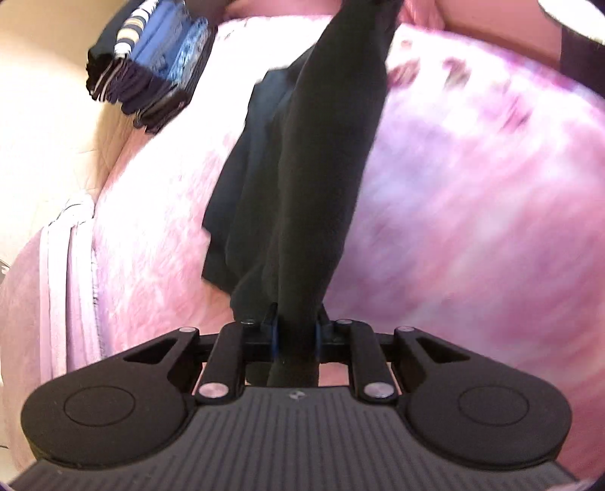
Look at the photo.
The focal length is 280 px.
Camera-to-surface at x=496, y=84 range? No need to be exact.
17 cm.
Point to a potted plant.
I can't tell, because I don't see any potted plant.
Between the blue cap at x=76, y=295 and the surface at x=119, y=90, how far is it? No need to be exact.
I can't tell, because I don't see any blue cap.
Is the surface at x=165, y=62 more than 30 cm from where the picture was taken? Write 1 for yes and 0 for no.
1
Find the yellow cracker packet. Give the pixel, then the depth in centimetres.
There isn't a yellow cracker packet in this view.
Check whether the camera can see a dark green garment. Write 1 for yes and 0 for no.
1
